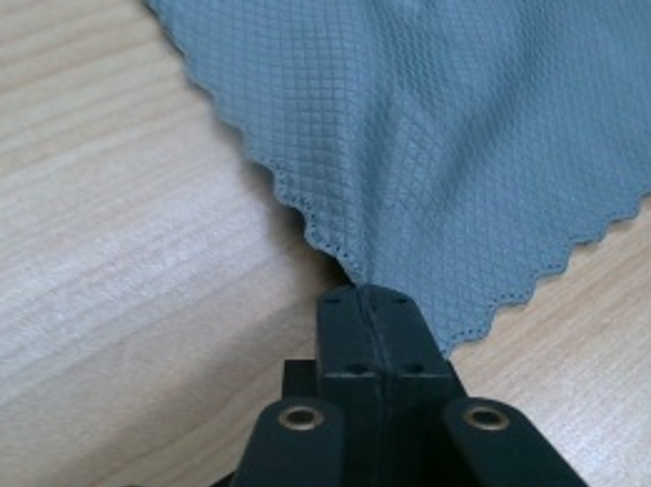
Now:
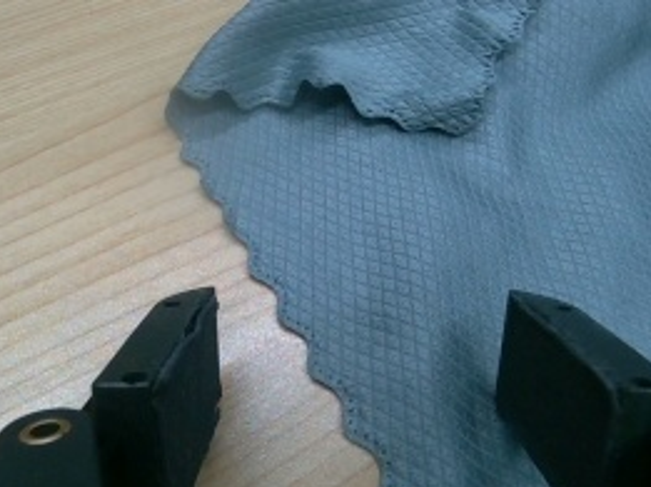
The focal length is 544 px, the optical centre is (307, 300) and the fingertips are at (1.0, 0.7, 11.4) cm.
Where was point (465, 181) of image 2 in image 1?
[378, 2]
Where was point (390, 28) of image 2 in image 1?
out of view
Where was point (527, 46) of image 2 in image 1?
out of view
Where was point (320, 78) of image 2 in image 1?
out of view
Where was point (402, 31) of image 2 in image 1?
out of view
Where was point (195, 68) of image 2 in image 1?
out of view
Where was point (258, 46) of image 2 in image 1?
out of view
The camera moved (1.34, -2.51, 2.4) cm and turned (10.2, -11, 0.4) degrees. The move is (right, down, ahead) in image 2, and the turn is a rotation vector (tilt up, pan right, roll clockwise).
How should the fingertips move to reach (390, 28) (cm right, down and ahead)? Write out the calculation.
Match in image 1: out of view, so can't triangulate
Depth by eye ~ 15.5 cm
Right of the camera = (x - centre x) * depth / focal length = (390 - 307) * 15.5 / 544 = 2.4 cm
Down from the camera = (y - centre y) * depth / focal length = (28 - 300) * 15.5 / 544 = -7.8 cm
From the fingertips = (right, down, depth) - fingertips = (2.4, -7.8, 15.5) - (1.0, 0.7, 11.4) = (1.4, -8.5, 4.1) cm
Between the fingers? no
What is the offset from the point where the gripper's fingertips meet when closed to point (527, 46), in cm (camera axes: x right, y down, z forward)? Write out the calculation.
Match in image 1: out of view, so can't triangulate
Depth by eye ~ 16.0 cm
Right of the camera = (x - centre x) * depth / focal length = (527 - 307) * 16.0 / 544 = 6.5 cm
Down from the camera = (y - centre y) * depth / focal length = (46 - 300) * 16.0 / 544 = -7.5 cm
From the fingertips = (right, down, depth) - fingertips = (6.5, -7.5, 16.0) - (1.0, 0.7, 11.4) = (5.5, -8.2, 4.6) cm
Between the fingers? no
